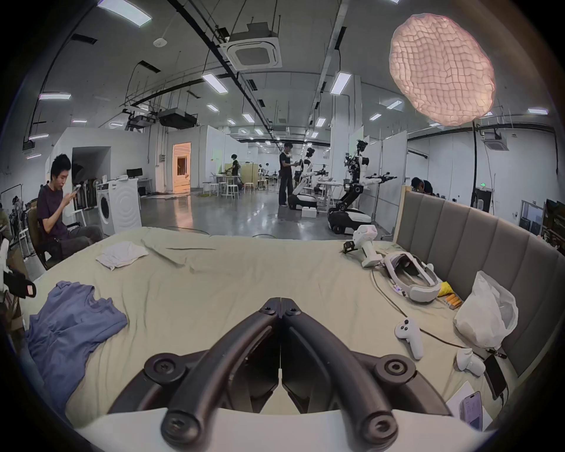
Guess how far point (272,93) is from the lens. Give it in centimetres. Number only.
560.4
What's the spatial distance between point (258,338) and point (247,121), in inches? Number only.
326.3
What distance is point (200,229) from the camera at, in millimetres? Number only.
2513
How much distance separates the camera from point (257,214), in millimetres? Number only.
3498
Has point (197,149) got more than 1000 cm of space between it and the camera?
No
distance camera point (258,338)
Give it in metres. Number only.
0.068
